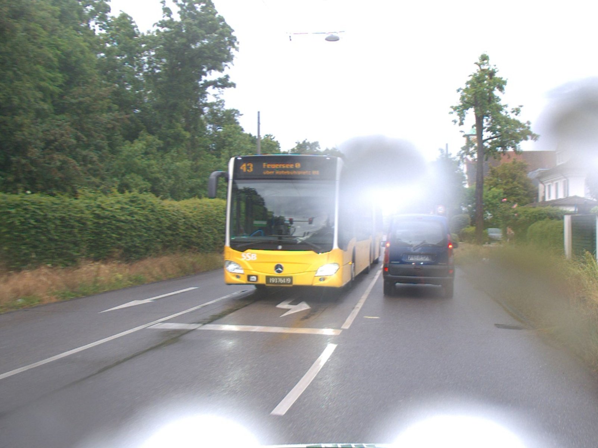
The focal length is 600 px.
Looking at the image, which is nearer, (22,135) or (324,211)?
(324,211)

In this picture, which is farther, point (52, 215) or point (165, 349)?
point (52, 215)

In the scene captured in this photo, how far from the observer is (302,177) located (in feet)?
40.9

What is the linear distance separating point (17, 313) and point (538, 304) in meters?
9.06

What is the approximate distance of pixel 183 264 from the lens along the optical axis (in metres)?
20.0

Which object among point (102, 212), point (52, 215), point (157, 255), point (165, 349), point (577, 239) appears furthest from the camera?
point (577, 239)

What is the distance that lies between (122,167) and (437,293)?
19638 millimetres

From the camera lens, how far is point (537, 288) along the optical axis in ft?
33.8

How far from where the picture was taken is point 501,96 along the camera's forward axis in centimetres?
2914

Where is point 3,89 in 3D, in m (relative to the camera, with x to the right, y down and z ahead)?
(-10.53, -4.59, 21.89)

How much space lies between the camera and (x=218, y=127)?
258 ft

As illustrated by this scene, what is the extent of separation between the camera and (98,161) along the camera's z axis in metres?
24.5

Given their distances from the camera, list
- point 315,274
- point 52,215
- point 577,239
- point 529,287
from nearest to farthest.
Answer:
point 529,287, point 315,274, point 52,215, point 577,239

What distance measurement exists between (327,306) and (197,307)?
2.62 m

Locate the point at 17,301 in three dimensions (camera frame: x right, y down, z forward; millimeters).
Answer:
(-5320, 1397, 11645)

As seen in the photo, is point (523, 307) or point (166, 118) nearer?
point (523, 307)

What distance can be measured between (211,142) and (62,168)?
4801 centimetres

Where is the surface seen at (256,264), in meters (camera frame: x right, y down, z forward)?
(-0.88, 0.79, 12.53)

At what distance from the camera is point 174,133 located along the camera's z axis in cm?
3718

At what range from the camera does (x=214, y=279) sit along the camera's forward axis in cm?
1714

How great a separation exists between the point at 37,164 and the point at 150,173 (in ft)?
28.7

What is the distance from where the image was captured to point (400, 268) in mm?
12996

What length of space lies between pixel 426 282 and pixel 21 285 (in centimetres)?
843
